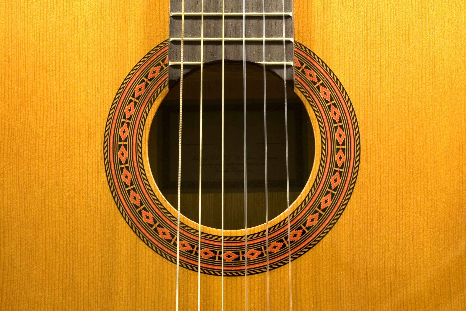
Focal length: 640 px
Q: What's the depth of the circular inlay ring near (301, 210) in this frame (cm)?
A: 29.8
Q: Length of the fret wire near (232, 38) (longest side) (cm)?
A: 5.8
Q: The circular inlay ring near (301, 210) width (cm)?
A: 11.6
Q: Jaw opening for the guitar sound hole near (232, 147) (cm)?
A: 9.5
Q: What's the range from the camera to the guitar sound hole near (232, 147) (cm)?
A: 37.5
